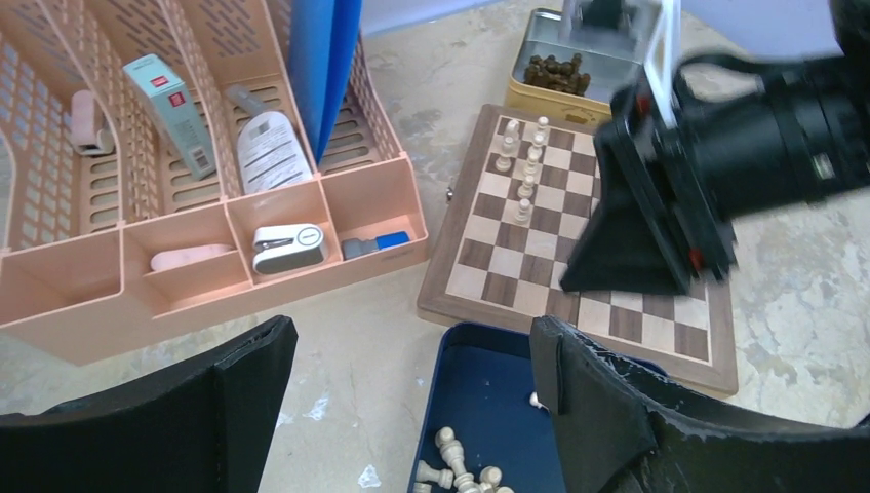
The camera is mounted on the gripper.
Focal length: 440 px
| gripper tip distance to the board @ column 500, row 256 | 11.3 in |
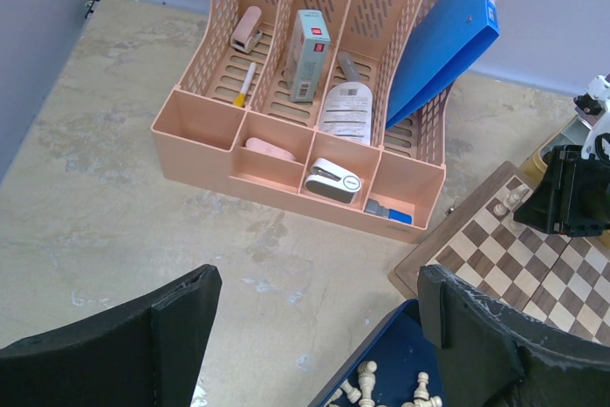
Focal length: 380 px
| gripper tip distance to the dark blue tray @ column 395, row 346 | 12.1 in |
